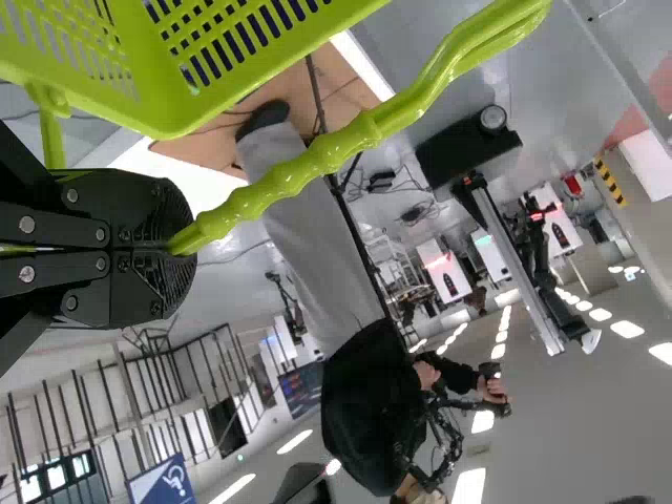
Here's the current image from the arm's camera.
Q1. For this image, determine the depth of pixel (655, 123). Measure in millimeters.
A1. 445 millimeters

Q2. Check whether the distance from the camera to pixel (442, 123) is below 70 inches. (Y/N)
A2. N

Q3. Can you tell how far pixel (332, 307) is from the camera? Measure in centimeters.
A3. 136.3 centimeters

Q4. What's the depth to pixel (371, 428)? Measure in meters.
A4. 1.261 meters

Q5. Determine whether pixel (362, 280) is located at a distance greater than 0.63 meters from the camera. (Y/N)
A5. Y

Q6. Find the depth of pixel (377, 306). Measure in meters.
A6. 1.412 meters

